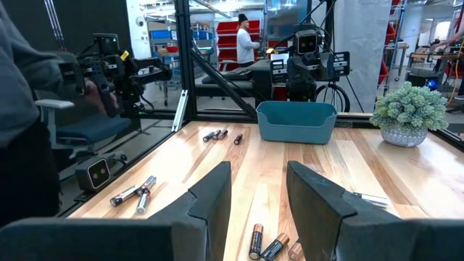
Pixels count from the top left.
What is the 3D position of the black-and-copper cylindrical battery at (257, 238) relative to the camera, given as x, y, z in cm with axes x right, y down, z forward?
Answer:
(2.8, 13.4, 29.9)
